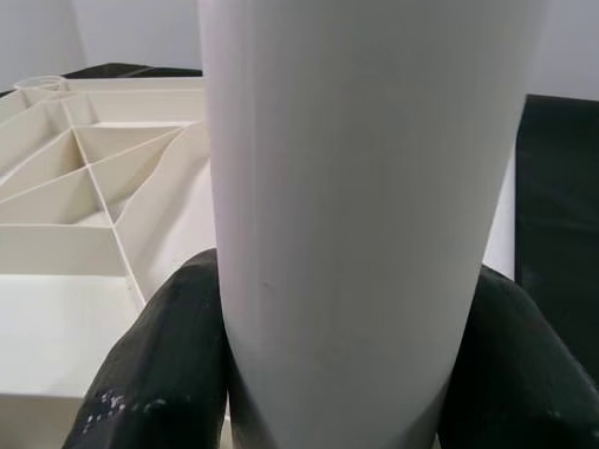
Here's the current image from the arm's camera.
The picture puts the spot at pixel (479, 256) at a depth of 5.9cm.
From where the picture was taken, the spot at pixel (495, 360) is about 6.1cm away.
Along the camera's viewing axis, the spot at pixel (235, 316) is 6.1cm out.
